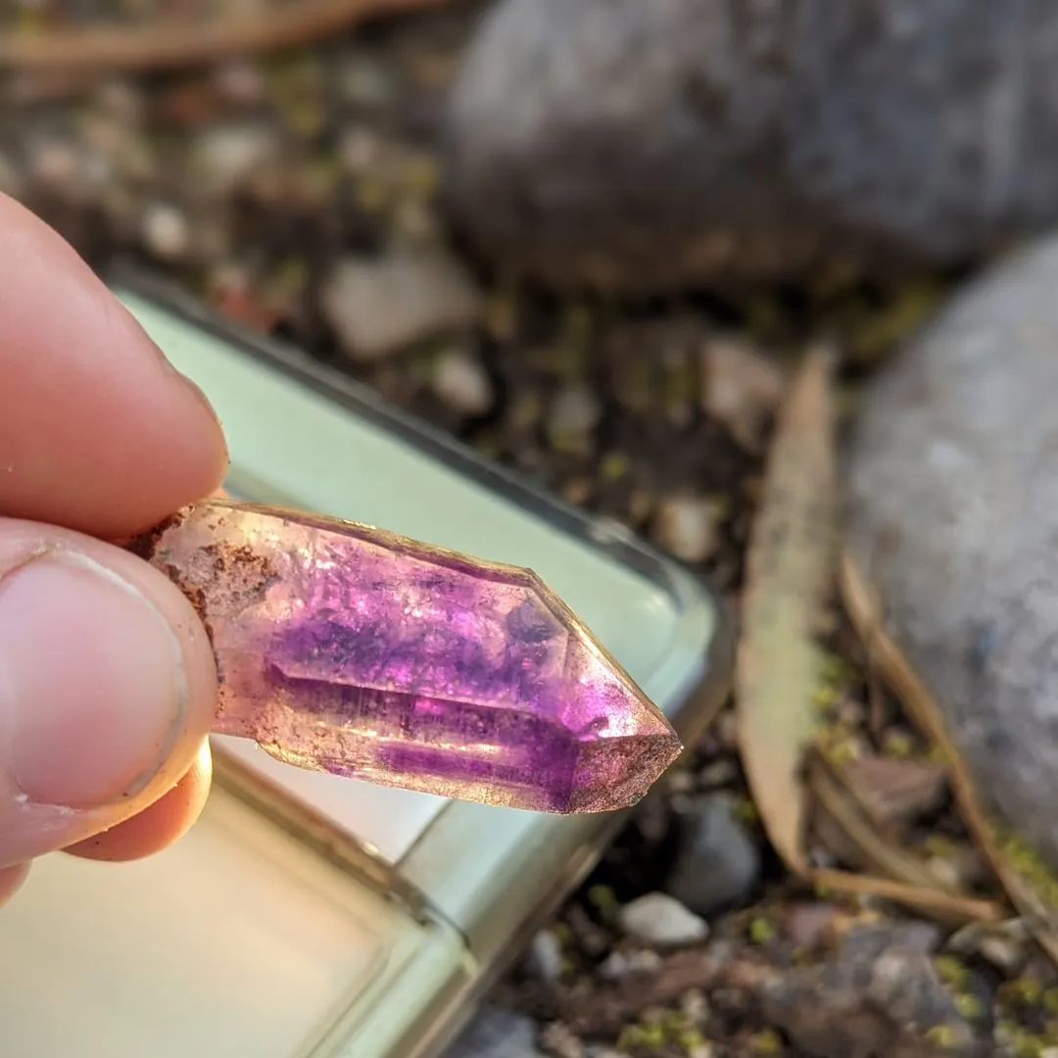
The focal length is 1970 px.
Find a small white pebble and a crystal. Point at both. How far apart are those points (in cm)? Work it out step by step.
Small white pebble: at (662, 922), depth ≈ 18.2 cm
Crystal: at (408, 664), depth ≈ 14.3 cm
Offset in the image plane ≈ 3.4 cm
Depth offset = 18.2 - 14.3 = 3.9 cm
Straight-line distance = sqrt(offset in the image plane^2 + depth offset^2) = sqrt(3.4^2 + 3.9^2) = 5.2 cm
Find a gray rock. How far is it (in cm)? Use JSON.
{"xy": [397, 301], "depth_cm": 22.8}
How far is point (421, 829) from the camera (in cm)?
17.2
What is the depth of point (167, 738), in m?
0.14
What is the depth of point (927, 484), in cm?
19.1
